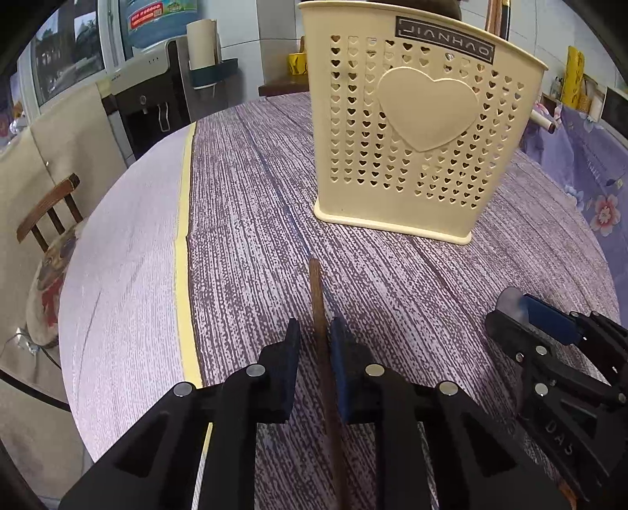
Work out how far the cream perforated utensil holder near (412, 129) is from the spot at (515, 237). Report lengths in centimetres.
approximately 16.2 cm
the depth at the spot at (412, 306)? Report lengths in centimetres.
approximately 13.6 cm
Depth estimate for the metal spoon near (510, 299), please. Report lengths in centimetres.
approximately 11.5 cm
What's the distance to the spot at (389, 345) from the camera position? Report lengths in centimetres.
approximately 12.2 cm
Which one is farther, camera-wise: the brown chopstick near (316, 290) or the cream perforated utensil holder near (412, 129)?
the brown chopstick
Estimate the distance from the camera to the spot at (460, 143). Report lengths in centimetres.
approximately 11.0 cm
